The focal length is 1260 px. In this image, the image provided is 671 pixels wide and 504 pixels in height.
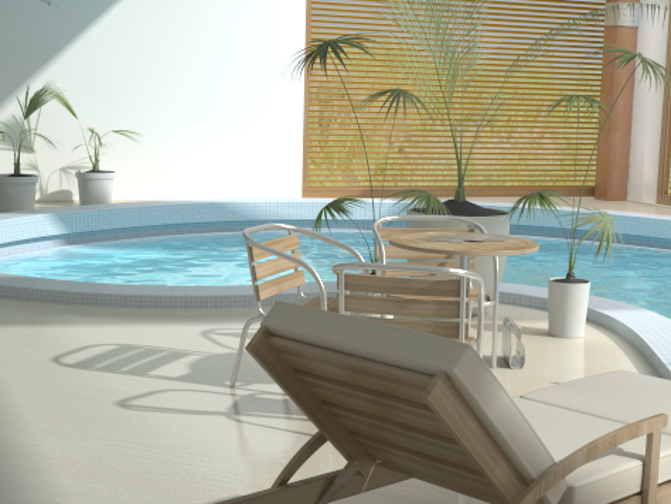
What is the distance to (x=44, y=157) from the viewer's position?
1357 cm

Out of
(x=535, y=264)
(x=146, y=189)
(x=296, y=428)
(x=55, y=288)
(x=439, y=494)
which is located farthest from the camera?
(x=146, y=189)

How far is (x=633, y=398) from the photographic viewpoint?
4.10 metres

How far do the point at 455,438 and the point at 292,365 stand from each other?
61cm

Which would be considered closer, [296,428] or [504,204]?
[296,428]

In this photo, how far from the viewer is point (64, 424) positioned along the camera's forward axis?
525cm

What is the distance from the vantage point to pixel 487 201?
1527cm

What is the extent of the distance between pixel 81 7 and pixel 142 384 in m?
8.38

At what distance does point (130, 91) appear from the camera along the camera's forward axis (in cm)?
1380

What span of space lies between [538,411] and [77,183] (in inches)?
411

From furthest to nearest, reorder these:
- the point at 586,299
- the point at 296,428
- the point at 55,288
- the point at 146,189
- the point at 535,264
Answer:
the point at 146,189 → the point at 535,264 → the point at 55,288 → the point at 586,299 → the point at 296,428

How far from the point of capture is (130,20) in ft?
44.9

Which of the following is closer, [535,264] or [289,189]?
[535,264]

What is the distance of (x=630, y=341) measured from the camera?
23.4 feet

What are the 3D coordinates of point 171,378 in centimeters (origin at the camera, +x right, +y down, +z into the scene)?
(-78, 61, 606)

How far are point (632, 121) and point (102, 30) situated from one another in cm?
663

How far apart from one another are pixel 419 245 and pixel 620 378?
58.0 inches

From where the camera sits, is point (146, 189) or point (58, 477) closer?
point (58, 477)

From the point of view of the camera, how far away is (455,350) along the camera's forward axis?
2896mm

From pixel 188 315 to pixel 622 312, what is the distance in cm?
266

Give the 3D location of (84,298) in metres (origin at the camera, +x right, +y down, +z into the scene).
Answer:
(-1.55, 0.29, 7.88)

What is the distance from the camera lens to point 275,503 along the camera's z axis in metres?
3.45

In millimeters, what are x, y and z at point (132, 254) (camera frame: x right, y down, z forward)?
(-1882, 24, 11843)
